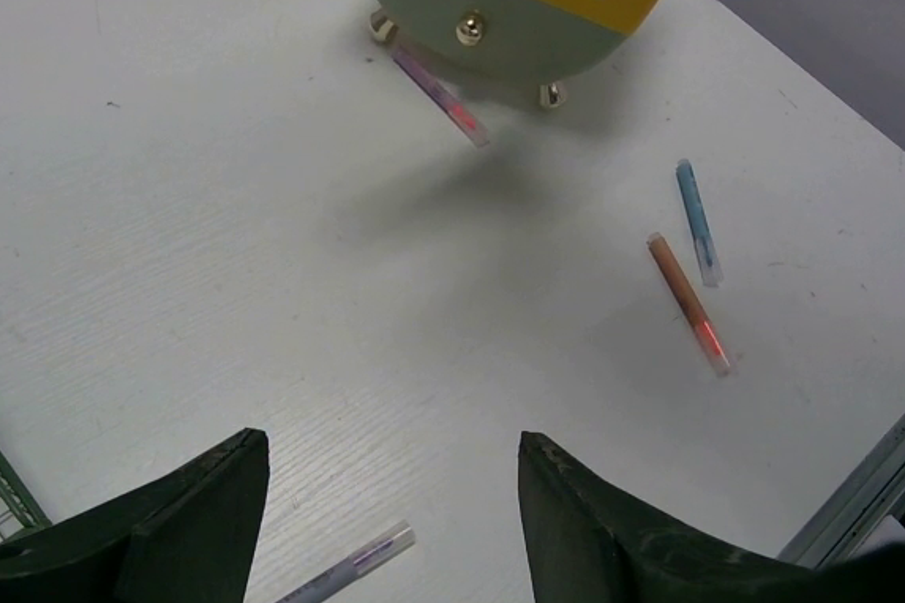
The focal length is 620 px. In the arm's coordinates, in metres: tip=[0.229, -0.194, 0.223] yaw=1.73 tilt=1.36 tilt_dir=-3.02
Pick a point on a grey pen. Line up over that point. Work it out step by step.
Grey pen: at (364, 561)
Going straight down, the gripper lands at: (333, 581)
Error right in the image ≈ 0.016 m
Error up in the image ≈ 0.011 m
Image right, in the arm's axes = (cos(yaw), sin(yaw)) = (cos(1.73), sin(1.73)) = (-0.159, 0.987)
Image up, in the arm's axes = (-sin(yaw), cos(yaw)) = (-0.987, -0.159)
Move = error right * image right + error up * image up = 0.016 * (-0.159, 0.987) + 0.011 * (-0.987, -0.159) = (-0.013, 0.014) m
Goal = tip + move = (0.229, -0.194) + (-0.013, 0.014) = (0.216, -0.180) m
Distance to move = sqrt((-0.013)^2 + 0.014^2) = 0.019 m
Lined up before moving (within 0.02 m)? 0.019 < 0.02, so yes
